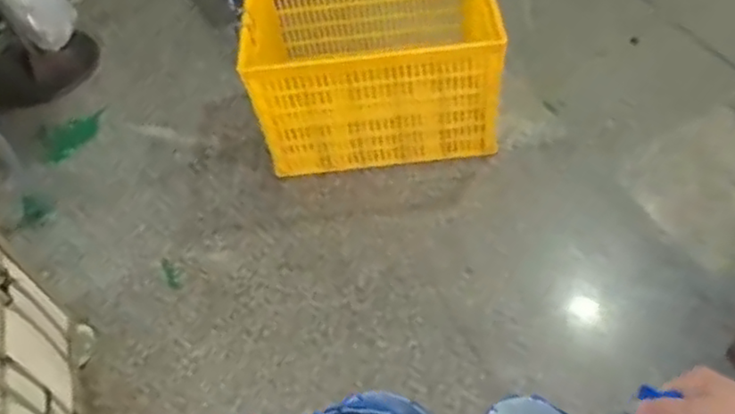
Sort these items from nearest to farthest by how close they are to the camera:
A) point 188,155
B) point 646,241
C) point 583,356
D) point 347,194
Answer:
point 583,356, point 646,241, point 347,194, point 188,155

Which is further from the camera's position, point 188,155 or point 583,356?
point 188,155

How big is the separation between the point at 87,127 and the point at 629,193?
5.593ft

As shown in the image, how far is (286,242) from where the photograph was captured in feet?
5.842

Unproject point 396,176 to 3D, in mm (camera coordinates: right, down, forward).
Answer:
(87, -90, 1861)

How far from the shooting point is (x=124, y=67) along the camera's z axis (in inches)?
94.02

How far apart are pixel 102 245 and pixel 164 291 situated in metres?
0.265

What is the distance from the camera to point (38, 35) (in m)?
2.088

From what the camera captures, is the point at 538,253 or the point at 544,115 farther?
the point at 544,115

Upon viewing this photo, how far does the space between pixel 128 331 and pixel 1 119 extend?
40.36 inches

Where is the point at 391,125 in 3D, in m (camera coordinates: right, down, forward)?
(0.068, -0.227, 1.776)

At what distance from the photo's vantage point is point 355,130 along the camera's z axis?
1.782 metres

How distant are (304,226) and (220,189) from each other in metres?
0.301

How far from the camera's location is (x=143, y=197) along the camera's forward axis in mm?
1953

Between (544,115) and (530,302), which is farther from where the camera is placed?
(544,115)

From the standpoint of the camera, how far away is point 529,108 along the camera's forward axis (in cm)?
198.0

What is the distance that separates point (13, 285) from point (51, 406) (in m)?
0.237

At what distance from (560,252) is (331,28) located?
104.8cm

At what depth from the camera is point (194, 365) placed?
5.183 ft

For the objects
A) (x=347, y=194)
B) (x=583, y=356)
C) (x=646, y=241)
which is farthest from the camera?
(x=347, y=194)

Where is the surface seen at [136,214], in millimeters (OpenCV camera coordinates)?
(-664, 20, 1911)

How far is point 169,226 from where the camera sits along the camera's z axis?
1869 millimetres

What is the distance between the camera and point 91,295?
1.759 m
